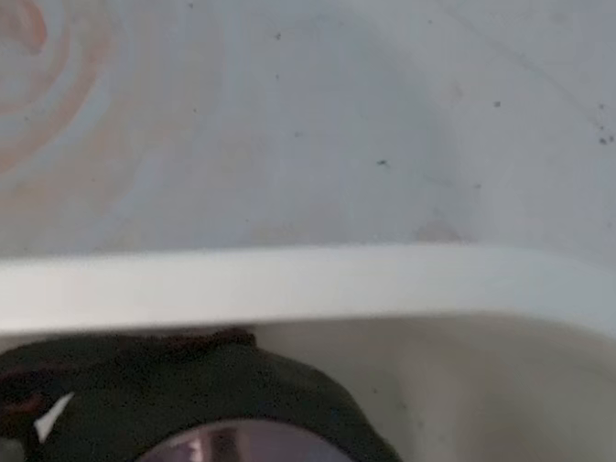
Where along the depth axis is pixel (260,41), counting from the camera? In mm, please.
122 millimeters
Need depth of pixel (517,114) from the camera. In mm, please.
132 millimeters
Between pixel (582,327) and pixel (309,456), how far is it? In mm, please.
38 millimeters
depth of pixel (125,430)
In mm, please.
79 millimeters
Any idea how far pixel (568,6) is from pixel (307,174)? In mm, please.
61 millimeters
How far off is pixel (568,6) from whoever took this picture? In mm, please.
134 millimeters
